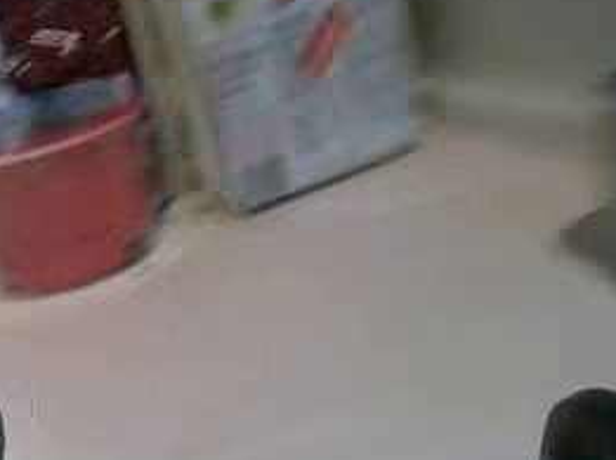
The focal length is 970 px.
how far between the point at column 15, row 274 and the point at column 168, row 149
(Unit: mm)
132mm
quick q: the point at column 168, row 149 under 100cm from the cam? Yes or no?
Yes
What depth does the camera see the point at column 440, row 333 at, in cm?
38.0cm
